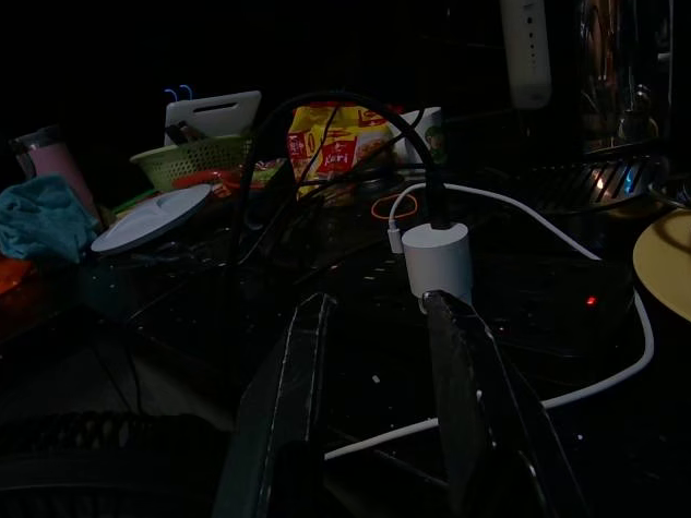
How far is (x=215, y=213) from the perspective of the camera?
68.4 centimetres

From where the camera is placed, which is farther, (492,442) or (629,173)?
(629,173)

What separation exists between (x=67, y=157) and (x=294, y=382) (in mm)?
826

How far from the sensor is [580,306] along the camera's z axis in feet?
0.696

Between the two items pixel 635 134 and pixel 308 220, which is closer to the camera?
pixel 635 134

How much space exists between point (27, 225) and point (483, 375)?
75.1 centimetres

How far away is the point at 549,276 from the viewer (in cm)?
24.2

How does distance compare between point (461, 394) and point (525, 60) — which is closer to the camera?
point (461, 394)

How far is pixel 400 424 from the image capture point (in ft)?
0.691

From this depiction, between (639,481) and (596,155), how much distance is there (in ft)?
0.949

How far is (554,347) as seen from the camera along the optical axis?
193 mm

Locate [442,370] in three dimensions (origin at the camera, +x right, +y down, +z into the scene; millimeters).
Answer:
(20, 23, 90)

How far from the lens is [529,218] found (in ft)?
1.118

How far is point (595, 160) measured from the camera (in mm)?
371

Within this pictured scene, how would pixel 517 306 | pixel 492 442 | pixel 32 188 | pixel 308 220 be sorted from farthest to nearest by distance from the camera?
pixel 32 188
pixel 308 220
pixel 517 306
pixel 492 442

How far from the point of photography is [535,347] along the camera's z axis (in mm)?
196

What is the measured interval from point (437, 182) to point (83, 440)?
0.736ft

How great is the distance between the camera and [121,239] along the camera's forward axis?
2.175 feet

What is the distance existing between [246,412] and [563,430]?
6.22 inches

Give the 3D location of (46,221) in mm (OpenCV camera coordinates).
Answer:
(-451, -56, 668)

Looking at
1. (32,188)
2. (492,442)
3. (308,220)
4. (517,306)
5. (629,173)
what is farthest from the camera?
(32,188)

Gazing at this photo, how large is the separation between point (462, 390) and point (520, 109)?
397 mm

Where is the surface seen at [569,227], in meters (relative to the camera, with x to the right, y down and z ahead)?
(0.156, -0.022, 0.308)
